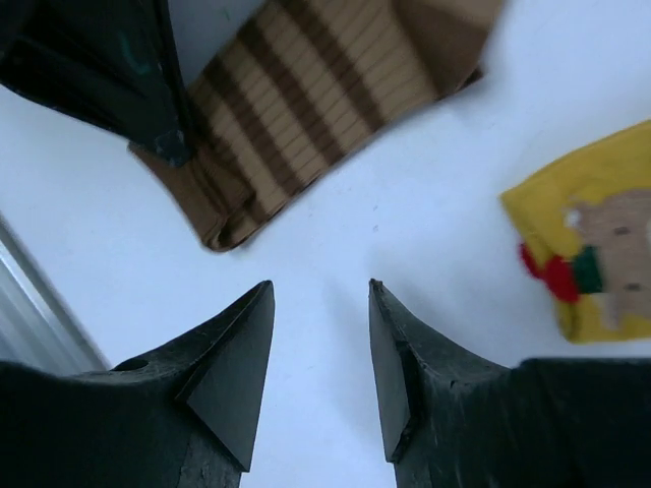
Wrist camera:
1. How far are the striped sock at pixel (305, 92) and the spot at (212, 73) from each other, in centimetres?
5.0
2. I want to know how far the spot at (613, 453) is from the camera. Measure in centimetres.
2.9
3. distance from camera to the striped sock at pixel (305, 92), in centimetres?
18.3
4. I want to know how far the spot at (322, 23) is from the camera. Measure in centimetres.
17.2
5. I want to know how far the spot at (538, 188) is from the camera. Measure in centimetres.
16.0
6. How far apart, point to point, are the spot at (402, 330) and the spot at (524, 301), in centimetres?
11.3
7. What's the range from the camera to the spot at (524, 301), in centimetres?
18.4
